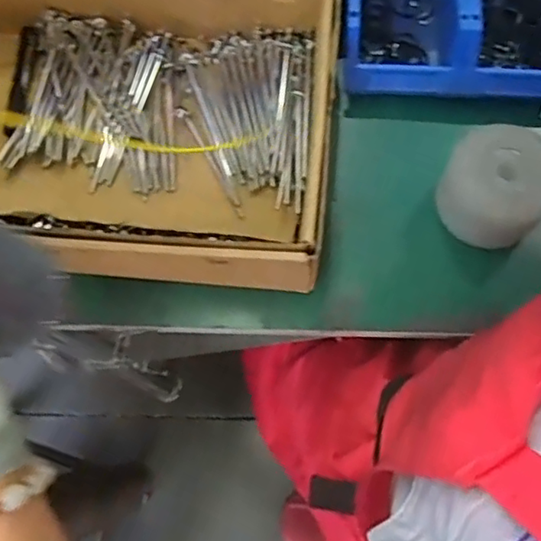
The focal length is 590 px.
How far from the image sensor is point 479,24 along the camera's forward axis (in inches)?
19.65

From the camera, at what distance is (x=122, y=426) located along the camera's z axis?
3.875ft

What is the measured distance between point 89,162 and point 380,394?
32.3 cm

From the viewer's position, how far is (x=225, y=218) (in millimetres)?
487

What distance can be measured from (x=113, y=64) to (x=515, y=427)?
1.520 feet

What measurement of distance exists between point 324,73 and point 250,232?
14.6 cm

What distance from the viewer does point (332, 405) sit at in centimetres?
58.7

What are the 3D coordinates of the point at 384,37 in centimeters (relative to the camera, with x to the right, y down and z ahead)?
(11.7, -23.9, 58.7)

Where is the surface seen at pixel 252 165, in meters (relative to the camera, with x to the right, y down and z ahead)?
(-0.015, -0.089, 0.495)

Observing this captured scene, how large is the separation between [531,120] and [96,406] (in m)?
0.940

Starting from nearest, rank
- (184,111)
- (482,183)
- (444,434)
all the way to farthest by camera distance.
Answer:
(444,434) → (482,183) → (184,111)

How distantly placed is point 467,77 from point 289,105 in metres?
0.164

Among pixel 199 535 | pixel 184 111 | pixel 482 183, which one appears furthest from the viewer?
pixel 199 535

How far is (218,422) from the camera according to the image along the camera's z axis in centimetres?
121.8

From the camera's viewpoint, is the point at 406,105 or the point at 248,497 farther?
the point at 248,497

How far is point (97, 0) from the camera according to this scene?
21.39 inches

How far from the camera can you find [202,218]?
1.595ft

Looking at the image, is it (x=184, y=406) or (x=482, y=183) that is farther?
(x=184, y=406)

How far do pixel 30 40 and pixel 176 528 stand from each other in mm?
899

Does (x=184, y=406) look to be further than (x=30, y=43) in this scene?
Yes

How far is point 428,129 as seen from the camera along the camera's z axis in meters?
0.559

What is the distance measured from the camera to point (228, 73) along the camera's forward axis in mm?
543

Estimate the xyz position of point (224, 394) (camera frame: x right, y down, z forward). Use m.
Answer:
(-0.093, 0.244, 1.219)
